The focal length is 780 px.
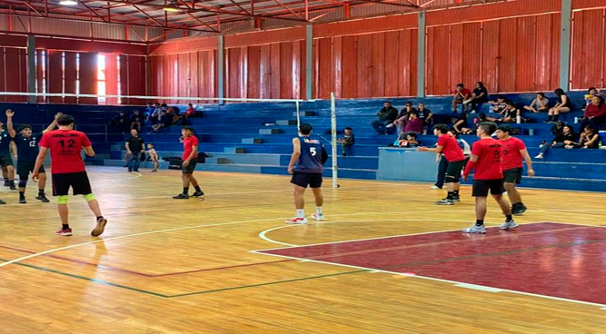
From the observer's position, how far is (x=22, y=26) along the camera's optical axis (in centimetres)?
4185

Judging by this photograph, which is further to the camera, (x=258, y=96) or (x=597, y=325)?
(x=258, y=96)

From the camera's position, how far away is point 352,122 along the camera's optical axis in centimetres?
3300

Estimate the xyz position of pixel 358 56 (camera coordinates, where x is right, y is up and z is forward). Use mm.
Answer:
(2604, 5186, 36691)

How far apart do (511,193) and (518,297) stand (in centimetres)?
752

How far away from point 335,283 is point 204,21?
125 feet

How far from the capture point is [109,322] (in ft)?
20.1

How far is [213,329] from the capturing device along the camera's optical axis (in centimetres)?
593

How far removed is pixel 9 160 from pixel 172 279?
500 inches

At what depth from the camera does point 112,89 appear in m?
45.1

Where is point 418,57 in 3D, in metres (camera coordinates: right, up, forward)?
(5.05, 4.79, 34.15)

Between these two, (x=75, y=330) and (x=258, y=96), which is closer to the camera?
(x=75, y=330)

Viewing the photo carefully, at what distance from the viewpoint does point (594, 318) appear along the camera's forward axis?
6301mm

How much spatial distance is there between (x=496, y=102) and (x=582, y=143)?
5.82 m

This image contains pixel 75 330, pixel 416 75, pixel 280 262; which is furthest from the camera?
pixel 416 75

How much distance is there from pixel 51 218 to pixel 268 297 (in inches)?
316

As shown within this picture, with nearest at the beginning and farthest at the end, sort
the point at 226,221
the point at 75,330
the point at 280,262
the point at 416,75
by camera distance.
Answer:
1. the point at 75,330
2. the point at 280,262
3. the point at 226,221
4. the point at 416,75

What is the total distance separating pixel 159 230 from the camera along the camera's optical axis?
1219 cm

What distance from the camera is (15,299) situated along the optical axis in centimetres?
698

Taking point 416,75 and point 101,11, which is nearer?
point 416,75

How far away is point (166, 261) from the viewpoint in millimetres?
9159

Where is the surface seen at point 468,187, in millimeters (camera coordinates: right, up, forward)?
(4860, -601, 22935)

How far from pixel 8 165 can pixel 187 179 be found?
4.98m
